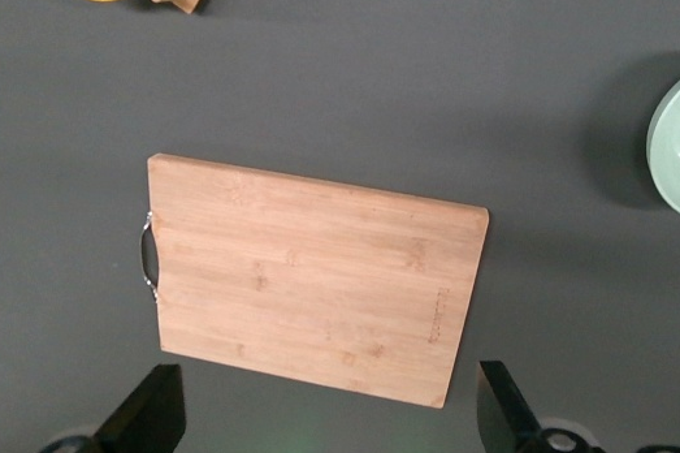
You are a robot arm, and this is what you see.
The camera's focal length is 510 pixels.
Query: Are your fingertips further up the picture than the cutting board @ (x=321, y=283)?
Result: no
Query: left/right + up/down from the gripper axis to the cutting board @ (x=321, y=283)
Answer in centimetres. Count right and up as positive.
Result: (-3.3, -4.7)
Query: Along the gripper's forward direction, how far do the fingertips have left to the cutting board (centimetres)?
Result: 34.2
